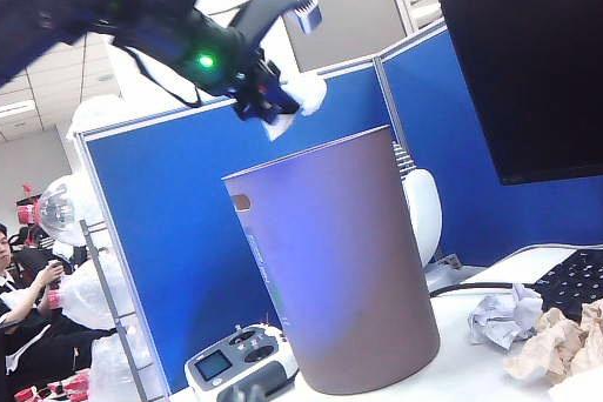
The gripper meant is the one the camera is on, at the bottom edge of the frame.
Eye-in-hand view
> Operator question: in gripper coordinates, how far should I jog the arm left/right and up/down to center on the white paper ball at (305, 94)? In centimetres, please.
Right by 1.1 centimetres; down by 11.5 centimetres.
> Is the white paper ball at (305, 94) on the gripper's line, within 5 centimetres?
no
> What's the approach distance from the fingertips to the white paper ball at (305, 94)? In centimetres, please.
Approx. 42.7 centimetres.
